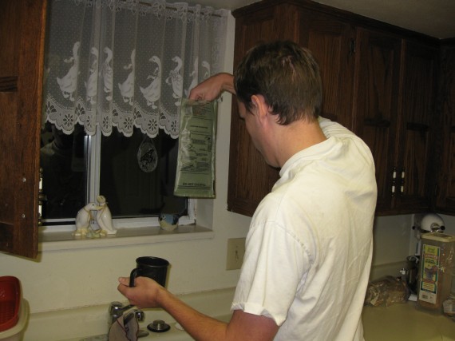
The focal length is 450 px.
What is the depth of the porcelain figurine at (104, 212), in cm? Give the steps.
Edge pixels: (98, 195), (111, 234)
Real size ≈ 16.5 cm
Size in pixels = √((111 − 98)² + (234 − 195)²) = 41 px
Depth = focal length × real size ÷ size in pixels = 450 × 16.5 ÷ 41 = 181.1 cm
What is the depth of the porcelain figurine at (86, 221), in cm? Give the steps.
Edge pixels: (91, 202), (79, 236)
Real size ≈ 13.8 cm
Size in pixels = √((91 − 79)² + (236 − 202)²) = 36 px
Depth = focal length × real size ÷ size in pixels = 450 × 13.8 ÷ 36 = 172.5 cm
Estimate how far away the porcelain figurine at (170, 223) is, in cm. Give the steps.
Edge pixels: (158, 222), (178, 222)
Real size ≈ 8.5 cm
Size in pixels = 178 − 158 = 20 px
Depth = focal length × real size ÷ size in pixels = 450 × 8.5 ÷ 20 = 191.2 cm
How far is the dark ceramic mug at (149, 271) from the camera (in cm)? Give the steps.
Edge pixels: (130, 272), (168, 272)
Real size ≈ 10.2 cm
Size in pixels = 168 − 130 = 38 px
Depth = focal length × real size ÷ size in pixels = 450 × 10.2 ÷ 38 = 120.8 cm
